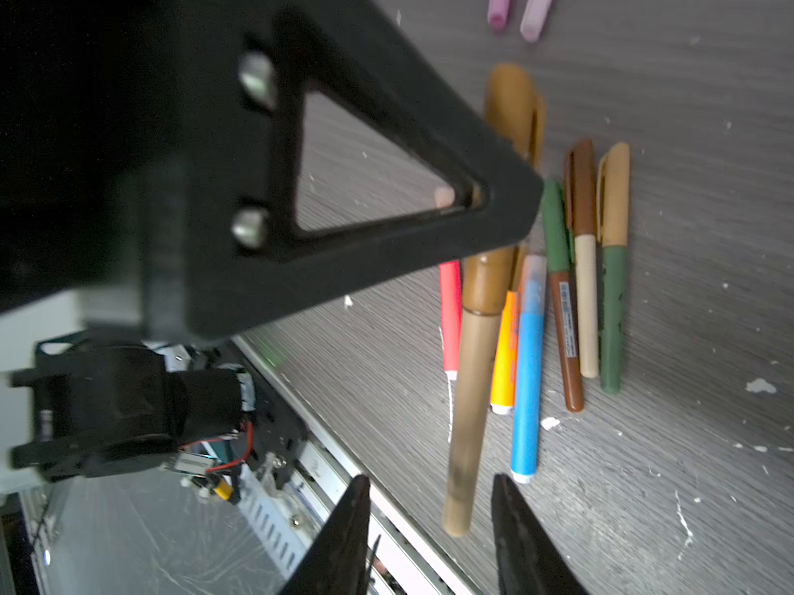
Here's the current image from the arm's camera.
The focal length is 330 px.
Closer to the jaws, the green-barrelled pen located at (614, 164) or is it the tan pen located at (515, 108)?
The tan pen.
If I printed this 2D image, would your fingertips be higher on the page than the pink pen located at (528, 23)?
Nope.
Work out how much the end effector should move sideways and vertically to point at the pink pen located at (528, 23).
0.070 meters to the right, 0.145 meters up.
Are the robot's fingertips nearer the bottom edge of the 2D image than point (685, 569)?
Nope.
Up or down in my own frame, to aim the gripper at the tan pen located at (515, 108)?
Up.
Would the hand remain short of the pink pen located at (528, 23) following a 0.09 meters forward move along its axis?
Yep.
